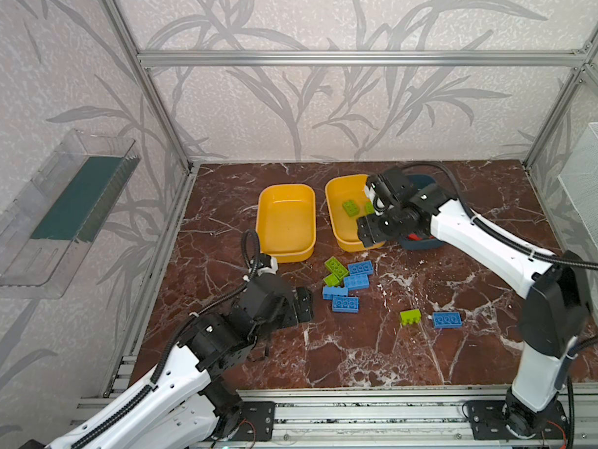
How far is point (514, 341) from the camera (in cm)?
85.9
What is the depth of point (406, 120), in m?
1.16
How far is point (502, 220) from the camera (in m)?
1.09
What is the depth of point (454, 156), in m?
1.27
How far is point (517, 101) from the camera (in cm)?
109.6
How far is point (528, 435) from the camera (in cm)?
66.7
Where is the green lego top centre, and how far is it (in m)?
(337, 271), 0.953 m
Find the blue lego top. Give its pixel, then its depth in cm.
(357, 268), 95.5 cm
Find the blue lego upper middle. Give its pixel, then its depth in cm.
(355, 280), 93.9 cm
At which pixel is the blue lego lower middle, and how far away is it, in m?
(340, 303), 0.901 m
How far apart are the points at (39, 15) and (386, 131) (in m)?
0.88
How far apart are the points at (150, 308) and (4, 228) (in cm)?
39.4
